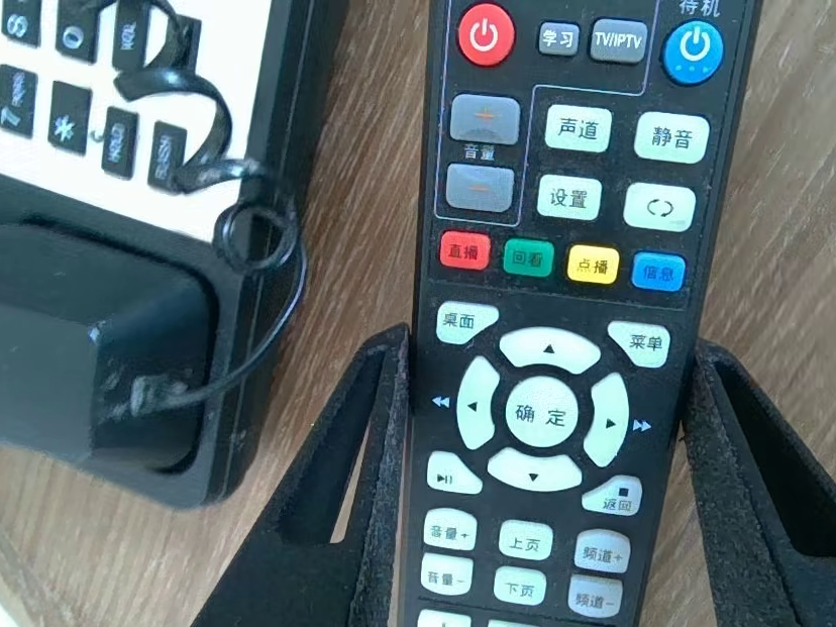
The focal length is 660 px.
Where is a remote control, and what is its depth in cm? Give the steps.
Position in the image: (552, 252)
Edges: (415, 348), (688, 364)
Size in the image = √((688 - 415)² + (364 - 348)²) = 273 px
Physical size ≈ 4.9 cm
Depth = focal length × physical size / size in the image = 660 × 4.9 / 273 = 11.8 cm
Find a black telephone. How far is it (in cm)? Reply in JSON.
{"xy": [47, 122], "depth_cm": 15.5}
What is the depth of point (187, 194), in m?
0.151
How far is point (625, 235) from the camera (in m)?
0.112
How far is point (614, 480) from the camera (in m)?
0.124
